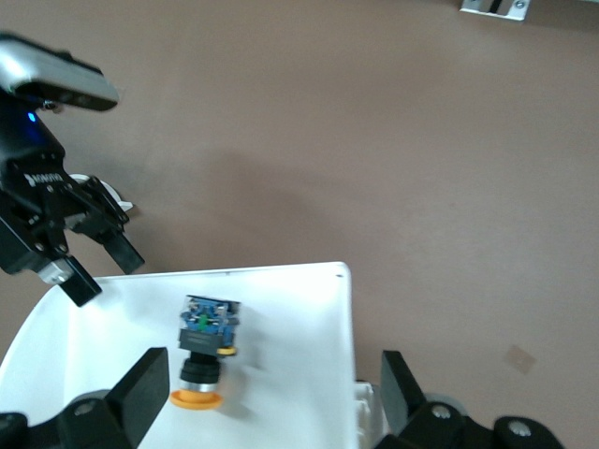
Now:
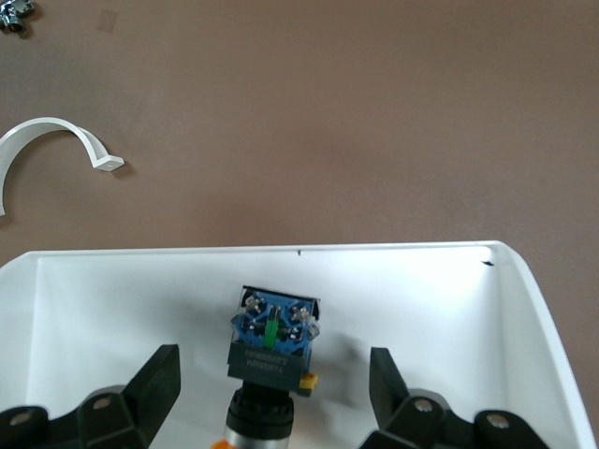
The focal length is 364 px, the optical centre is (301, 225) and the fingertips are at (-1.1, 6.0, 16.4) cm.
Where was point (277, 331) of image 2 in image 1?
[206, 320]
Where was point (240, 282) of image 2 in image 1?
[188, 293]
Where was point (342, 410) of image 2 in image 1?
[254, 371]
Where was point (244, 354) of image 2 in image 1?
[187, 334]
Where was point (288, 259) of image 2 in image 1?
[222, 278]
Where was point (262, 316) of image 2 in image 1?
[198, 312]
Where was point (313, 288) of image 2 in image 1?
[236, 295]
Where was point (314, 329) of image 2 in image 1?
[232, 320]
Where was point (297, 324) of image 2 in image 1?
[217, 316]
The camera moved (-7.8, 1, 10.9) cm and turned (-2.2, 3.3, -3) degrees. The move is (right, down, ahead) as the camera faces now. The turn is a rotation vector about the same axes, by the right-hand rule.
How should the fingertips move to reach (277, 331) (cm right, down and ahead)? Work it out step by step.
Match in image 1: (206, 320)
Lens distortion: small
Without the rotation = (206, 320) rotated by (2.2, -3.3, 3) degrees = (180, 301)
Parallax in x = 180 − 277 = -97 px
Pixels from centre = 180 − 301 = -121 px
Depth = (focal length × move right − pixels from centre × move ahead) ÷ parallax = (364 × (-7.8) − (-121) × 10.9) ÷ (-97) = (-2839.2 − (-1318.9)) ÷ (-97) = -1520.3 ÷ (-97) = 15.7 cm
Right of the camera = (x − centre x) × depth ÷ focal length = (277 − 301) × 15.7 ÷ 364 = -1.0 cm
Down from the camera = (y − centre y) × depth ÷ focal length = (331 − 225) × 15.7 ÷ 364 = 4.6 cm
Offset = (right, down, depth) − fingertips = (-1.0, 4.6, 15.7) − (-1.1, 6.0, 16.4) = (0.1, -1.4, -0.7) cm
Would closing now pinch that exact spot? maybe
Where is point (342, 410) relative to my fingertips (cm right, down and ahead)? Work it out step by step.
Match in image 1: (254, 371)
Lens distortion: small
Without the rotation = (254, 371) rotated by (2.2, -3.3, 3) degrees = (226, 353)
Parallax in x = 226 − 342 = -116 px
Pixels from centre = 226 − 301 = -75 px
Depth = (focal length × move right − pixels from centre × move ahead) ÷ parallax = (364 × (-7.8) − (-75) × 10.9) ÷ (-116) = (-2839.2 − (-817.5)) ÷ (-116) = -2021.7 ÷ (-116) = 17.4 cm
Right of the camera = (x − centre x) × depth ÷ focal length = (342 − 301) × 17.4 ÷ 364 = 2.0 cm
Down from the camera = (y − centre y) × depth ÷ focal length = (410 − 225) × 17.4 ÷ 364 = 8.8 cm
Offset = (right, down, depth) − fingertips = (2.0, 8.8, 17.4) − (-1.1, 6.0, 16.4) = (3.1, 2.8, 1.0) cm
Would closing now pinch that exact spot? no
